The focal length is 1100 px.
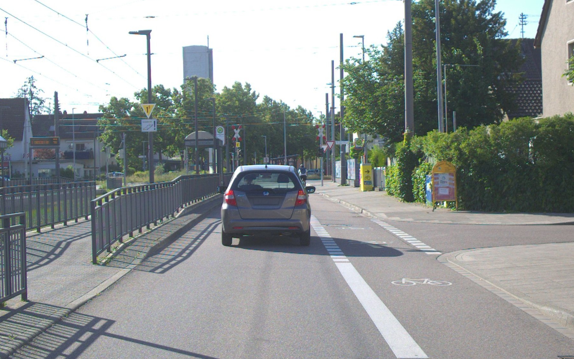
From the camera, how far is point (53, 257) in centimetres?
1763

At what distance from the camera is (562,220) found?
93.0 ft

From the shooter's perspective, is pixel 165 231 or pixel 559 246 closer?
pixel 559 246

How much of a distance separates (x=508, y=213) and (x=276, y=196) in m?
12.9

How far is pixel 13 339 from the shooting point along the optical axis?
30.8 feet

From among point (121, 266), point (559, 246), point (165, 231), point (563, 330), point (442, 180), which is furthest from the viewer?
point (442, 180)

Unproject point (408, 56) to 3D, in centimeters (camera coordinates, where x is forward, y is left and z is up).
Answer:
(4977, -552, 556)

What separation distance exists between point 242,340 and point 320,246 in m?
10.5

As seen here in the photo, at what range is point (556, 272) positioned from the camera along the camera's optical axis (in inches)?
592

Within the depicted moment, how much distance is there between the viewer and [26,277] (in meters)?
11.7

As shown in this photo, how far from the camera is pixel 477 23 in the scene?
4864cm

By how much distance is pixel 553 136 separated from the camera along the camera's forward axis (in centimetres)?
3002

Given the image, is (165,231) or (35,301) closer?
(35,301)

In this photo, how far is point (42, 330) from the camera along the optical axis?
1000cm

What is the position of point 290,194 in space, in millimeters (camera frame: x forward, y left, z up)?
(19497, -68, -266)

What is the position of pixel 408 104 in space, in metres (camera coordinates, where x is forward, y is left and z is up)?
(47.61, -5.28, 3.22)

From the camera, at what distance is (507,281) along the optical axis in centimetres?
1434

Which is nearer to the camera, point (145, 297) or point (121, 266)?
point (145, 297)

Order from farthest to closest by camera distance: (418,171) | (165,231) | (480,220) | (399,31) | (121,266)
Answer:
(399,31) → (418,171) → (480,220) → (165,231) → (121,266)

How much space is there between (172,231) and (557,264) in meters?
9.73

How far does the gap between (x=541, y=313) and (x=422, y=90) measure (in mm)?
36889

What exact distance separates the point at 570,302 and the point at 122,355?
5.47m

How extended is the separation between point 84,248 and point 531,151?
16.6 metres
